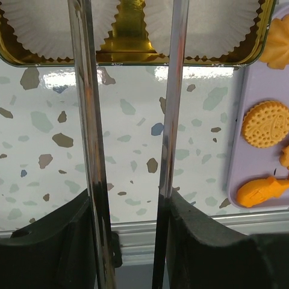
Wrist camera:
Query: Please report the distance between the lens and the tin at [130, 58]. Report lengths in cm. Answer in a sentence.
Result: The camera sees the tin at [130, 58] at a depth of 16.3 cm.
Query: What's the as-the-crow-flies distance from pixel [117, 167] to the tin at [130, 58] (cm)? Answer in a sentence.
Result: The distance from pixel [117, 167] to the tin at [130, 58] is 13.0 cm.
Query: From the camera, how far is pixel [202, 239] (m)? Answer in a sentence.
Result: From the viewpoint of this photo, pixel [202, 239] is 0.061 m away.
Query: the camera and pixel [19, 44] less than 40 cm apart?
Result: yes
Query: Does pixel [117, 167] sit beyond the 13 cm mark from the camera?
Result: yes
